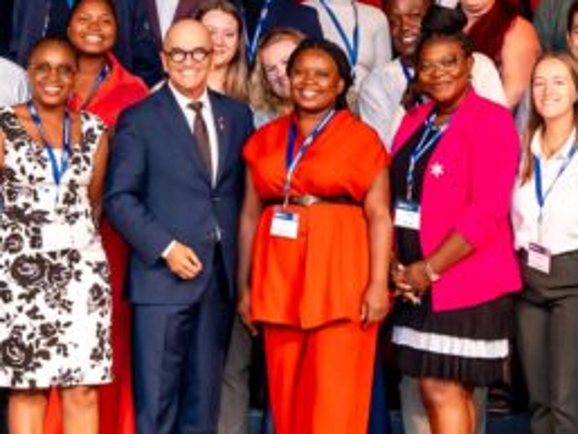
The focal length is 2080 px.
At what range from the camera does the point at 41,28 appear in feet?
23.0

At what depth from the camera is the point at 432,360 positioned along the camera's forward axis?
5911mm

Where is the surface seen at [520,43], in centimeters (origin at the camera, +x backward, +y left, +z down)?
(-651, -73, -54)

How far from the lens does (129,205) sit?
5900 mm

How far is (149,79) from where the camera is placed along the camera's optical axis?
7054 millimetres

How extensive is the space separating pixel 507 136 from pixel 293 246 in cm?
68

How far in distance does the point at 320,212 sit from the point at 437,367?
552 millimetres

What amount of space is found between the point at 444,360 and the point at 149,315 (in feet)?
2.83

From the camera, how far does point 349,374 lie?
19.6ft

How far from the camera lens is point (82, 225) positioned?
5.90 metres

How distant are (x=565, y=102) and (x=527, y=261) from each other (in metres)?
0.47

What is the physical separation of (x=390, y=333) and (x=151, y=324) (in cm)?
75

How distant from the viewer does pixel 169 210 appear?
5.98 m

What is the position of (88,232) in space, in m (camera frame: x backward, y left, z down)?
(-5.92, 0.57, 0.04)

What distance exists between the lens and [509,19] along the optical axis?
21.4 feet

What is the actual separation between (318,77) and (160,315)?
83 centimetres

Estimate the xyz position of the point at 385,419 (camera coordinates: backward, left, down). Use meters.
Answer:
(-6.48, -0.30, 0.63)

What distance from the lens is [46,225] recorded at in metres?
5.87
